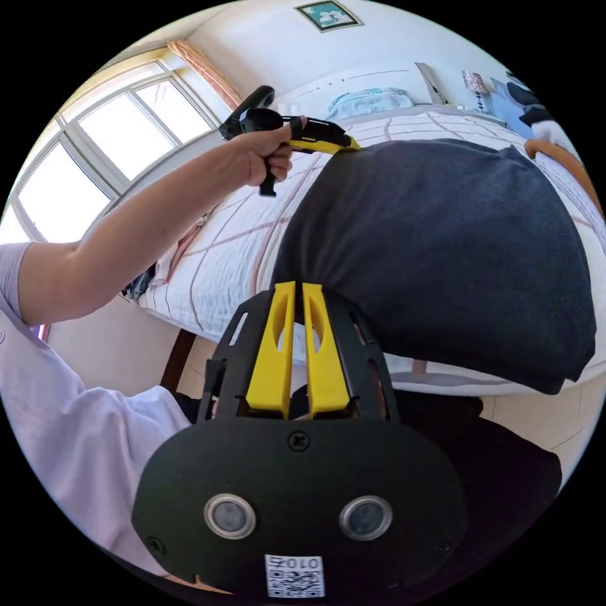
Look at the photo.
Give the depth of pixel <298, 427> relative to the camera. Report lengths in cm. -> 4.8 centimeters
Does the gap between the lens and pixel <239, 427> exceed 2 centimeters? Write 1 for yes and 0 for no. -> 1
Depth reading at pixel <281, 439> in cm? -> 4.5 centimeters
